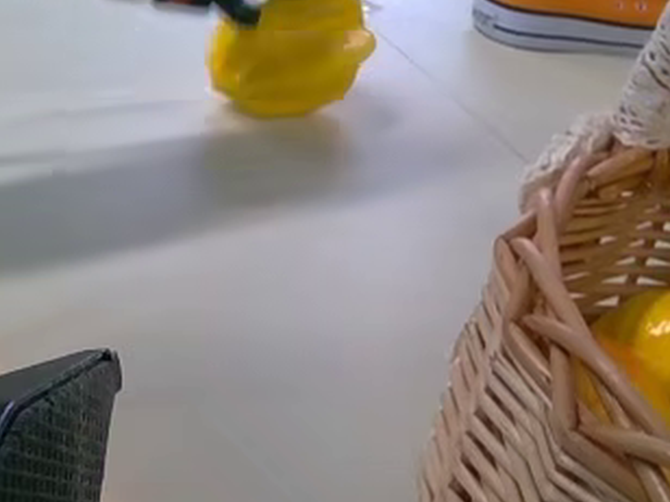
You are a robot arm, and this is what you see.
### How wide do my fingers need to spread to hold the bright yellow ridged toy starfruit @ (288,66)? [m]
0.084 metres

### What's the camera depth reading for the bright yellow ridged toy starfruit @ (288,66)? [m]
0.438 metres

